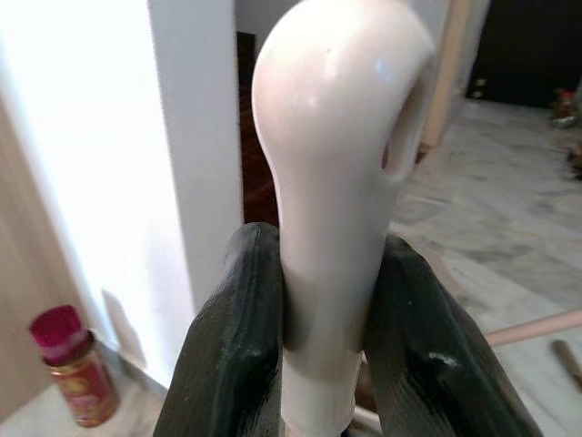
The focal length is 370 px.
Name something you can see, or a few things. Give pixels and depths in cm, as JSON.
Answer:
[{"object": "small red-capped bottle", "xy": [75, 377], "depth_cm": 77.4}]

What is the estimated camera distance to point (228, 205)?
2.029 ft

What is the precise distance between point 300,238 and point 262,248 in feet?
0.04

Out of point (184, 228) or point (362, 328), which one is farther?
point (184, 228)

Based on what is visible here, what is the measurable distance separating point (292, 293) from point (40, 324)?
87.3 centimetres

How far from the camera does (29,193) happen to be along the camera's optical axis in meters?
0.77

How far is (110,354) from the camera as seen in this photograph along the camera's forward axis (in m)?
0.94

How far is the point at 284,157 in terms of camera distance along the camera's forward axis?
0.06 m

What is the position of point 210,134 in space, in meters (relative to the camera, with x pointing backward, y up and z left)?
(-0.528, 0.120, 0.121)

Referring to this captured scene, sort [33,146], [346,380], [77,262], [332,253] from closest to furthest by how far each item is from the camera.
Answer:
[332,253]
[346,380]
[33,146]
[77,262]

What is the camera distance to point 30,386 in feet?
2.91

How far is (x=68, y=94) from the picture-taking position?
52.5 centimetres

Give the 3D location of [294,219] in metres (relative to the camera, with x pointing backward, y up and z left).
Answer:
(-0.066, 0.000, 0.000)

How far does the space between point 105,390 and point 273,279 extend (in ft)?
3.13

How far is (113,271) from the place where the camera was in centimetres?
73.4

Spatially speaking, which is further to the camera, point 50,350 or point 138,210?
point 50,350

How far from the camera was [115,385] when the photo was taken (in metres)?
0.93

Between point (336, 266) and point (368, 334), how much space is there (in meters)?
0.02
